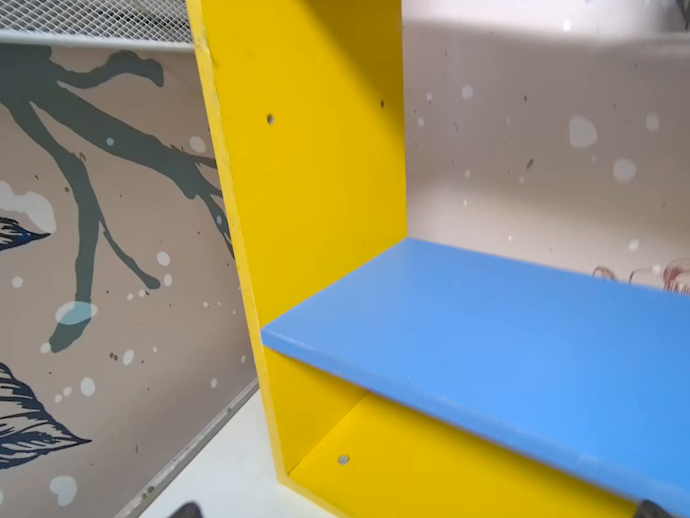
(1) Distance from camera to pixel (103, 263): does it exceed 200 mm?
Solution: yes
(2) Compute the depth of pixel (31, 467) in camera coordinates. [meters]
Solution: 0.355 m
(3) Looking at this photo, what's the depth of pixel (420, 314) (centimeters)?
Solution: 30.7 cm
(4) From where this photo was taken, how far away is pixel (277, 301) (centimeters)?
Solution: 31.9 cm
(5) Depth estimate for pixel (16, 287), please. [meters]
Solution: 0.340 m
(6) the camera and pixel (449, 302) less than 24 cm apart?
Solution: no
